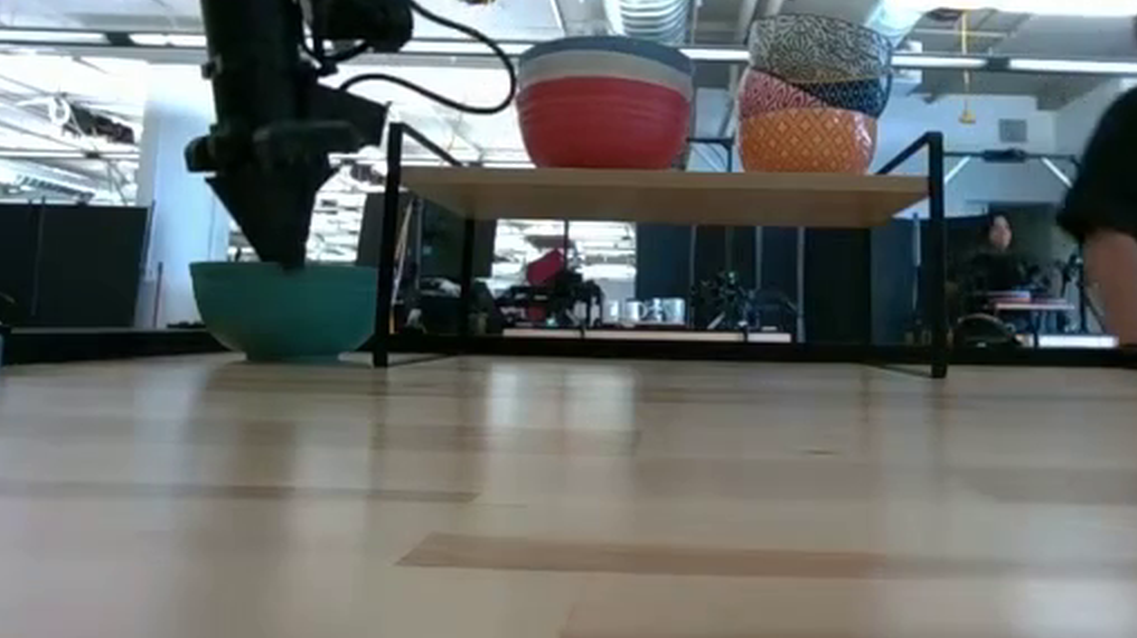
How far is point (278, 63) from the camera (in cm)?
49.7
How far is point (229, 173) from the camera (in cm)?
52.6
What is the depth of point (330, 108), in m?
0.523
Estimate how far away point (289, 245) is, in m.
0.506
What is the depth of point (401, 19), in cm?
54.9
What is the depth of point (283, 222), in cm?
49.9
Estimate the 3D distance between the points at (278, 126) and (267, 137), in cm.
0.9
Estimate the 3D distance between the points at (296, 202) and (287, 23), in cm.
12.4
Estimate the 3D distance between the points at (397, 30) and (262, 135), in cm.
15.6
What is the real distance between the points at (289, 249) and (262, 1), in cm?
16.8
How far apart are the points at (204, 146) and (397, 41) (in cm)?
15.9
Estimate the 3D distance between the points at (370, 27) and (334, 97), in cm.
5.9
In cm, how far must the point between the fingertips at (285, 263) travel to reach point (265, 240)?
2.6
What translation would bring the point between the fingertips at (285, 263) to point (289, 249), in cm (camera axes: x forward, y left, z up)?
-2.2, -1.5, 1.0
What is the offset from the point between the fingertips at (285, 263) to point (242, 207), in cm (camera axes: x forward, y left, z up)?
0.0, 3.1, 4.1
